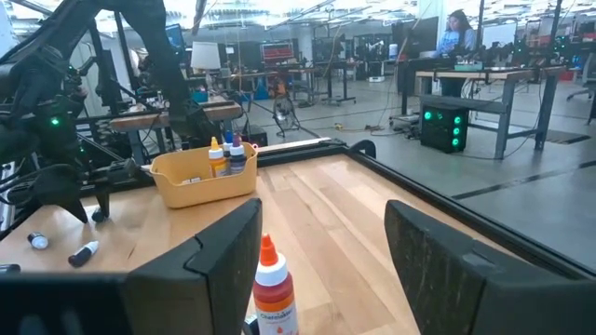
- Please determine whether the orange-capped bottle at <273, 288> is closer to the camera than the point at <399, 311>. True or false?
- True
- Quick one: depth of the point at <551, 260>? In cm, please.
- 34.7 centimeters from the camera.
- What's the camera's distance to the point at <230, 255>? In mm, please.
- The camera is 71 millimeters from the point at <230, 255>.
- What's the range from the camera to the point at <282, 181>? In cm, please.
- Roughly 66.9 centimeters.
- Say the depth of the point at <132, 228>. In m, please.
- That's 0.517 meters.
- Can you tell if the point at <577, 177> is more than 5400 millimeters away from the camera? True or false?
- False
